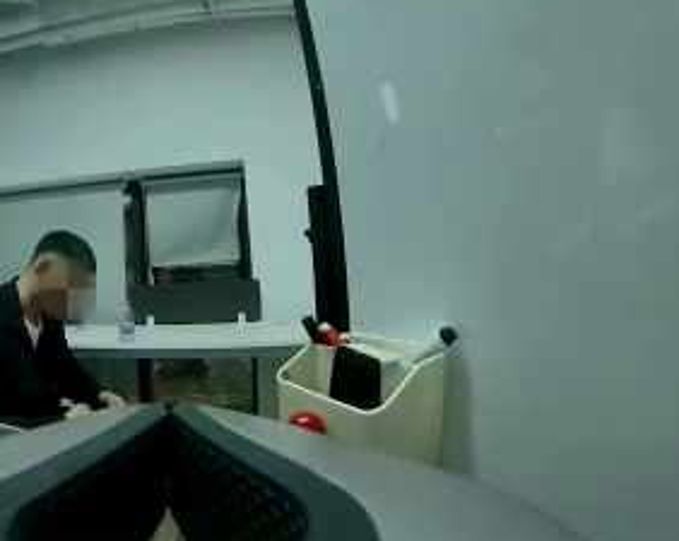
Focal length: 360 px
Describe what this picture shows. A cream holder with markers and a black-and-white block sits against a whiteboard-like panel, while a person in a dark jacket sits at the left with a long white table and a bottle behind them.
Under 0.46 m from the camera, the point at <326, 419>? yes
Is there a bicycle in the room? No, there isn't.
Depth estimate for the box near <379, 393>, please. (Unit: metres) 0.28
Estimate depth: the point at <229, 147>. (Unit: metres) 2.19
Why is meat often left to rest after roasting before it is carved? Resting helps the meat keep more of its juices when it is cut.
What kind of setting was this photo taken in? It was taken indoors, in a pale-walled room that looks like an office or meeting room.
